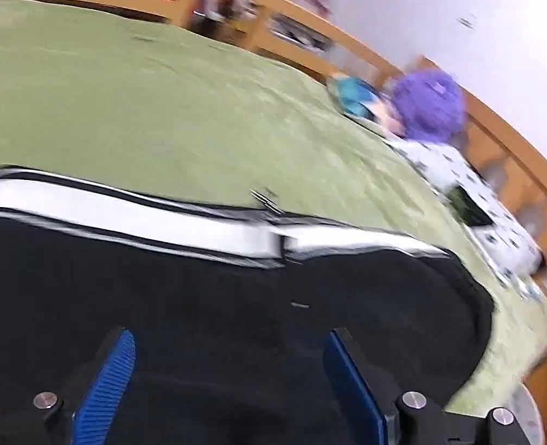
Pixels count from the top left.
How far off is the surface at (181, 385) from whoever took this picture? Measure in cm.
It's roughly 19.7 cm from the lens.
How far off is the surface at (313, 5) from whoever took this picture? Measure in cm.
It's roughly 195.3 cm from the lens.
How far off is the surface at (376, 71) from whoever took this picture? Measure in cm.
It's roughly 141.1 cm from the lens.
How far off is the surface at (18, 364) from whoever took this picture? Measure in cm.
It's roughly 14.5 cm from the lens.
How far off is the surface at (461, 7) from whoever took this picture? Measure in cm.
It's roughly 131.7 cm from the lens.
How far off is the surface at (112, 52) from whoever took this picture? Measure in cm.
It's roughly 59.7 cm from the lens.
